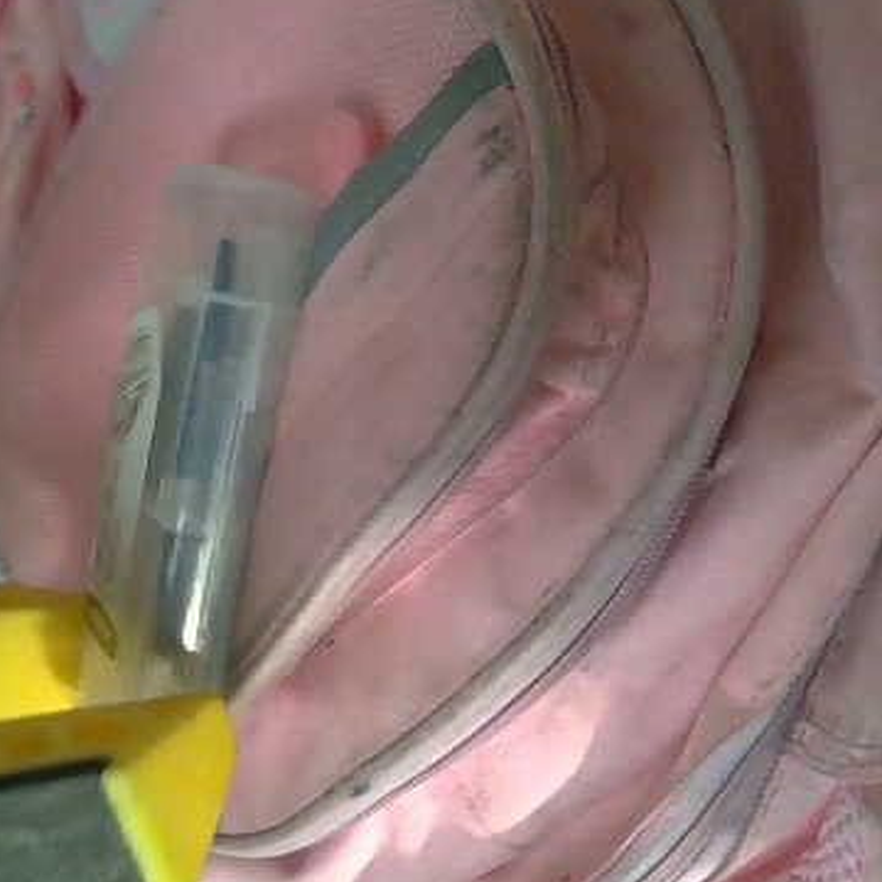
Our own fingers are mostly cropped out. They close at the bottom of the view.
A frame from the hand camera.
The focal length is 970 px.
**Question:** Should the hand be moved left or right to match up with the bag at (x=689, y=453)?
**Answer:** right

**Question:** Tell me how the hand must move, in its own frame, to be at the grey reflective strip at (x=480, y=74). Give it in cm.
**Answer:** right 0.9 centimeters, up 6.2 centimeters and forward 10.8 centimeters

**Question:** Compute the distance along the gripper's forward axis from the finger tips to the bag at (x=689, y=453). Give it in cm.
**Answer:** 8.2 centimeters

